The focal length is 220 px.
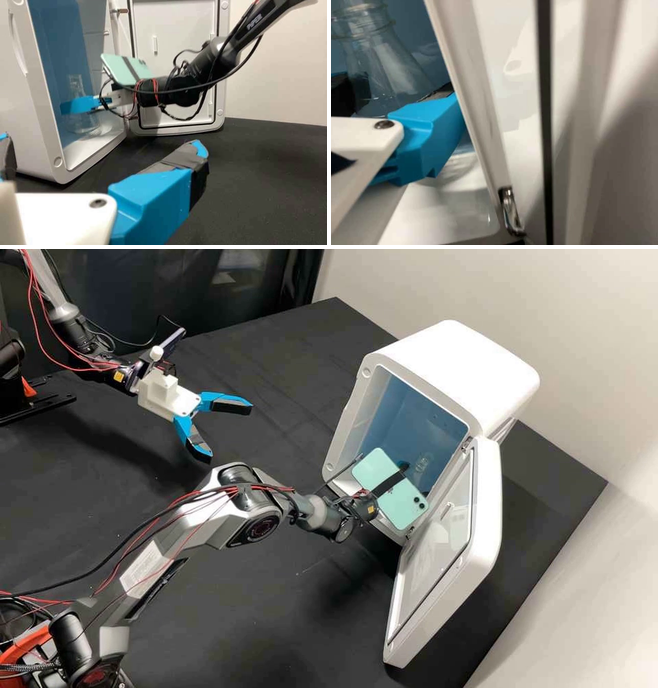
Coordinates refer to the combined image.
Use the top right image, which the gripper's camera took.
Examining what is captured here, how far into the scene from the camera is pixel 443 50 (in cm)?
7.7

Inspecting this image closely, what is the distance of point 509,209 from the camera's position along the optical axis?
13.1 centimetres

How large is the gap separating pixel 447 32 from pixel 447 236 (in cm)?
14.5

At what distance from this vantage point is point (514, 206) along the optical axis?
130mm

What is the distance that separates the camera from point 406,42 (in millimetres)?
262

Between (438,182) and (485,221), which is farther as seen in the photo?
(438,182)

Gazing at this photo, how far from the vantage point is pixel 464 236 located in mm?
161

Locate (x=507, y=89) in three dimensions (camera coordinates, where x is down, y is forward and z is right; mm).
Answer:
(-10, 69, 5)

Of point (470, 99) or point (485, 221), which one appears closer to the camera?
point (470, 99)

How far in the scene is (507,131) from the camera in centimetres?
8.7

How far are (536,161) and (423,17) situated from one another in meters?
0.239

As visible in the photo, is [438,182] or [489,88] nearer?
[489,88]

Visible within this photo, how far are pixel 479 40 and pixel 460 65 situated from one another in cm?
1.2

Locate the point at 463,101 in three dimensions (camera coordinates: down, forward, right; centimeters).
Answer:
(-0.9, 8.9, -1.2)

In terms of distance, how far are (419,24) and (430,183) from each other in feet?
0.583

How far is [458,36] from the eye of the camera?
74 millimetres

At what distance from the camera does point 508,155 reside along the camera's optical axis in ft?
0.326

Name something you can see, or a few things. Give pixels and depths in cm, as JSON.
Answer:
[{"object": "chamber floor", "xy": [443, 214], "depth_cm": 17.8}]
